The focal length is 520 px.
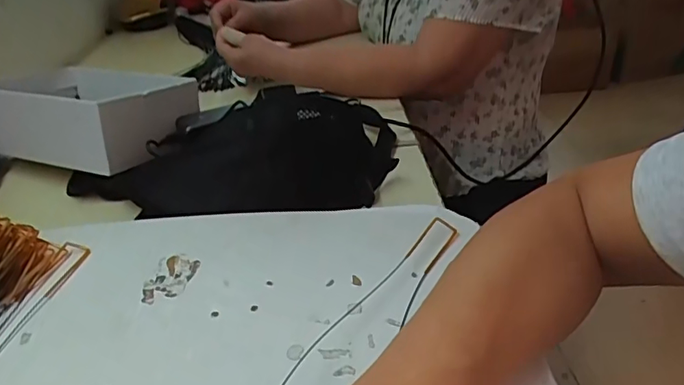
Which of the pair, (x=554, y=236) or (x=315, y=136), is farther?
(x=315, y=136)

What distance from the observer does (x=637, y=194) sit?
0.276m

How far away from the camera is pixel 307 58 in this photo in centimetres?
82.0

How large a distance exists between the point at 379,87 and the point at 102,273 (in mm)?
570

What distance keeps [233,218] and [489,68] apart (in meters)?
0.552

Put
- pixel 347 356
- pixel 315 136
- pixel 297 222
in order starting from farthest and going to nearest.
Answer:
pixel 315 136
pixel 297 222
pixel 347 356

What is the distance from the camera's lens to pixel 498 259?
0.291m

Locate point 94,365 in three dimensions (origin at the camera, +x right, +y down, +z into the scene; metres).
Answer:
(-0.152, 0.106, 0.316)

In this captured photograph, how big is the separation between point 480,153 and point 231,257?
591mm

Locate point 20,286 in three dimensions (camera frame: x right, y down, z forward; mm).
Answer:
(-230, 67, 369)

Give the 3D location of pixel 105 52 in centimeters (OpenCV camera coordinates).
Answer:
(-55.4, -32.9, 121.2)

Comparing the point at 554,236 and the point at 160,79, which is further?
the point at 160,79

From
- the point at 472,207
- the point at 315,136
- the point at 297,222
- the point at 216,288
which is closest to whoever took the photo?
the point at 216,288

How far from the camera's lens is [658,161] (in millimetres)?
278

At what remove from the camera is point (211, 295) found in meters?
0.359

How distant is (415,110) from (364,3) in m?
0.224

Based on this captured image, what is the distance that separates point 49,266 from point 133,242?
0.201 feet

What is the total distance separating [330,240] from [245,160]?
0.524 feet

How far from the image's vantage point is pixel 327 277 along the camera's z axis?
367mm

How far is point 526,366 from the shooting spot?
27.9cm

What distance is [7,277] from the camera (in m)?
0.368

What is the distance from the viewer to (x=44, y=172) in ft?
2.014
